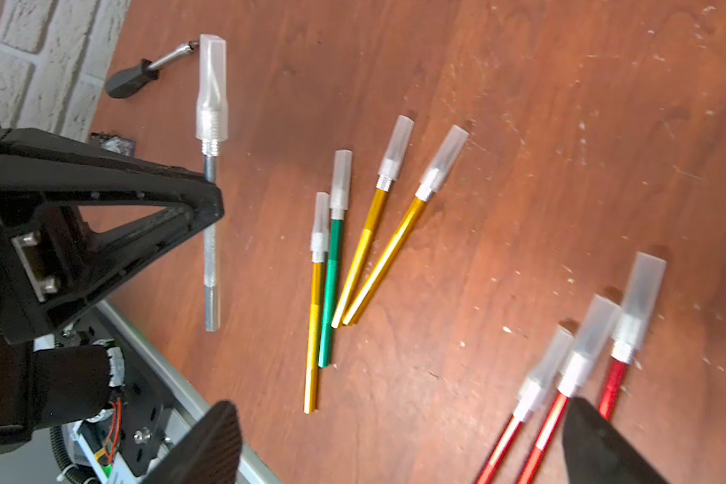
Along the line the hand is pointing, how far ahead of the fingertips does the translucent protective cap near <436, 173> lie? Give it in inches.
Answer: 6.7 in
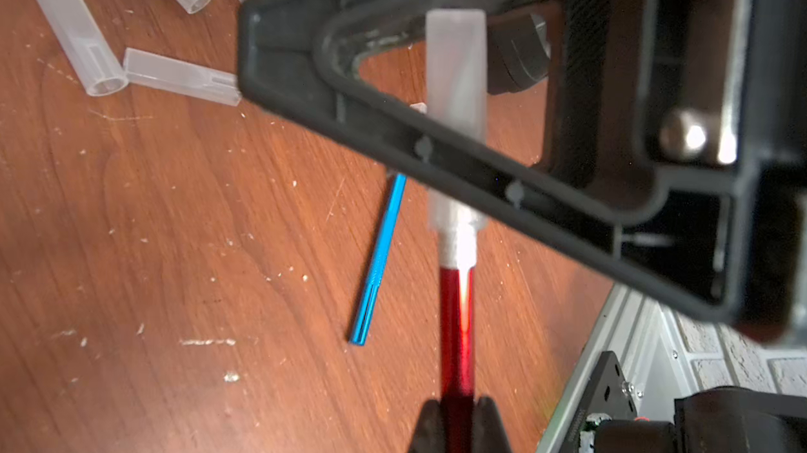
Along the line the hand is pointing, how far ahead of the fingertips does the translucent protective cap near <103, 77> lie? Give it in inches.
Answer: 3.4 in
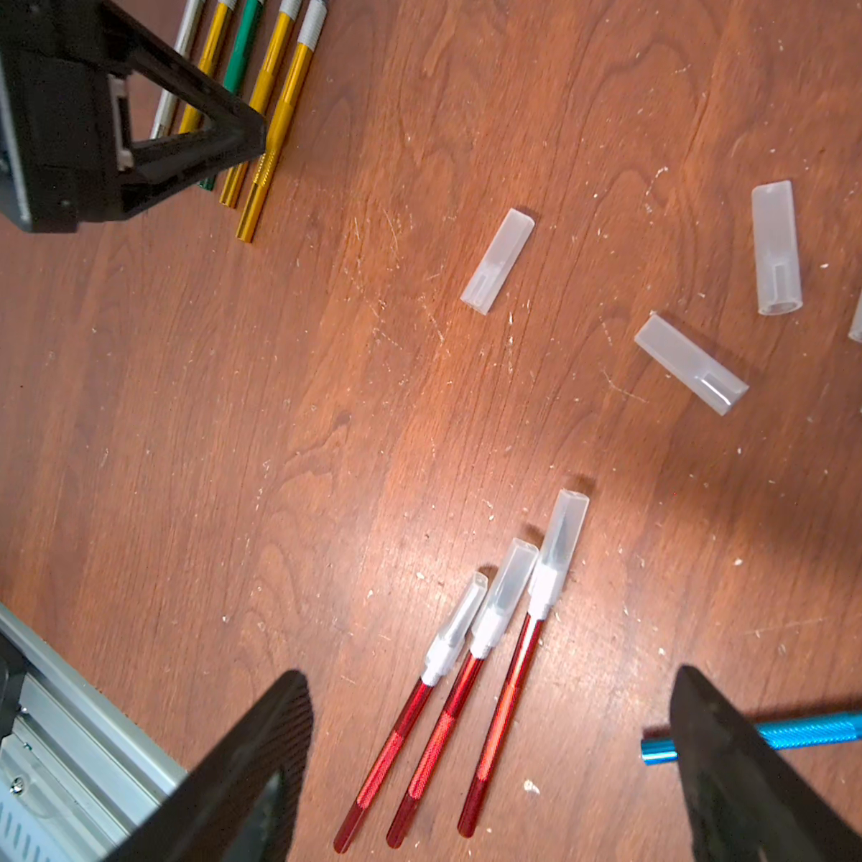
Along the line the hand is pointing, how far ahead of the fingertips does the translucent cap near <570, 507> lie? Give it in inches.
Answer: 3.5 in
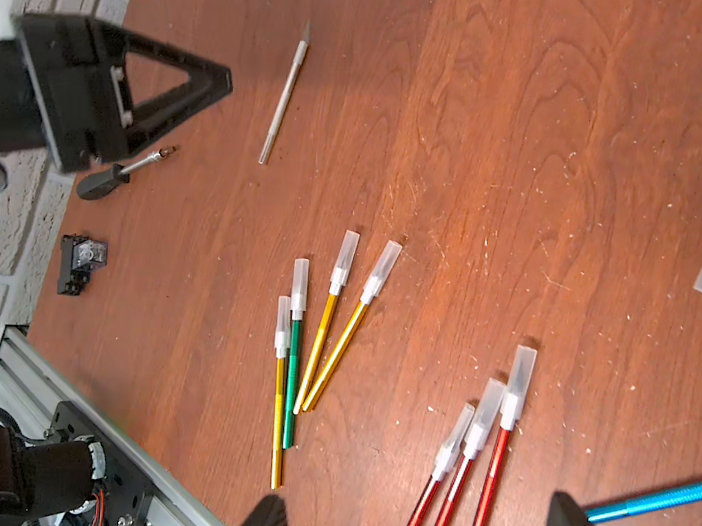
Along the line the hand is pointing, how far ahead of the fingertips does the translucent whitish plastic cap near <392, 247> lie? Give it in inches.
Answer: 9.6 in
